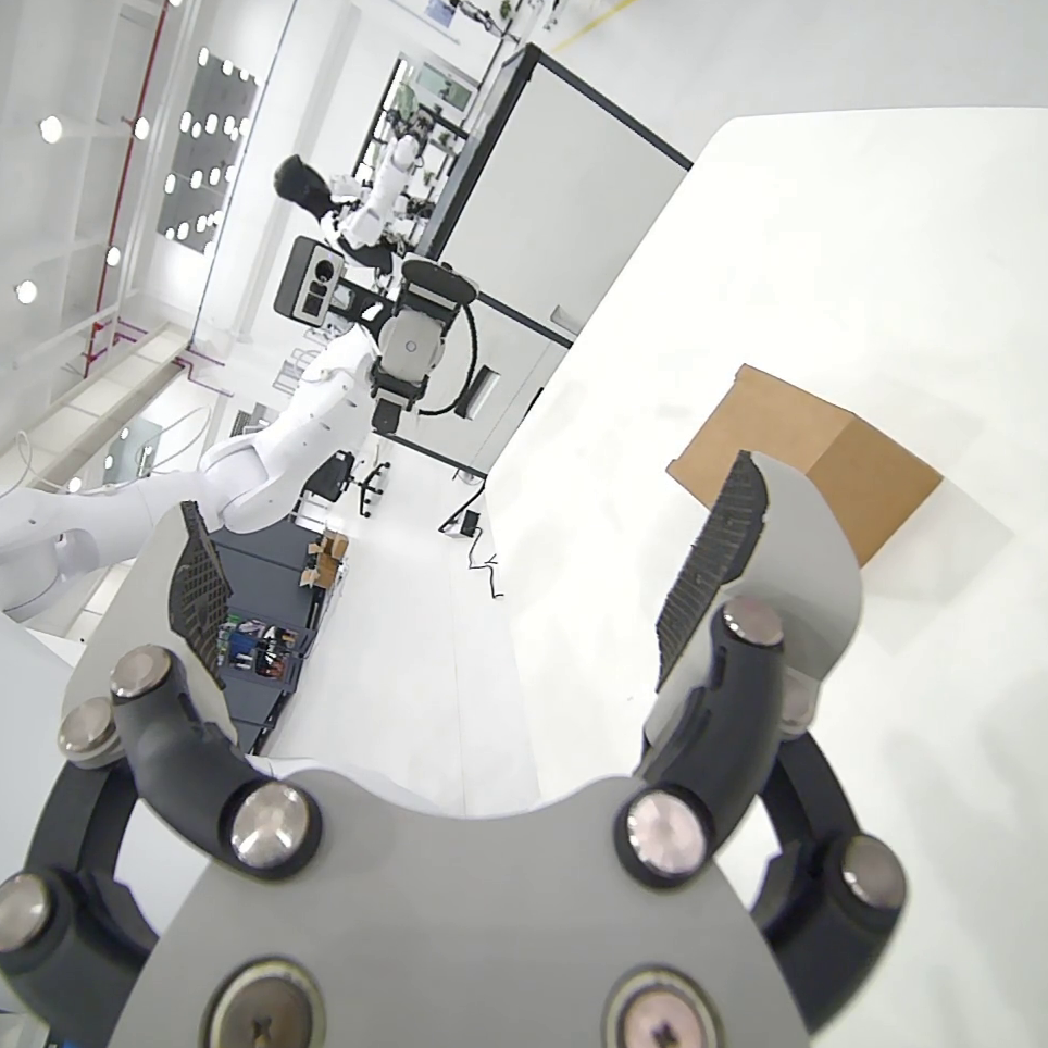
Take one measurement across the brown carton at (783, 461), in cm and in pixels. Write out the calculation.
Actual span ≈ 11.7 cm
Edges: (703, 424), (906, 519)
Span in the image = √((906 − 703)² + (519 − 424)²) = 224 px
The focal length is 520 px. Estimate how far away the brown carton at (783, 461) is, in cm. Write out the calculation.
Depth = focal length × actual span / span in the image = 520 × 11.7 / 224 = 27.2 cm
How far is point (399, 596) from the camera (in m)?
3.38
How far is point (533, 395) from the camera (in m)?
1.09
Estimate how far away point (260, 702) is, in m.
4.76
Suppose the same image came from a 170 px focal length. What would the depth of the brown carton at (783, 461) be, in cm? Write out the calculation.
Depth = focal length × actual span / span in the image = 170 × 11.7 / 224 = 8.9 cm
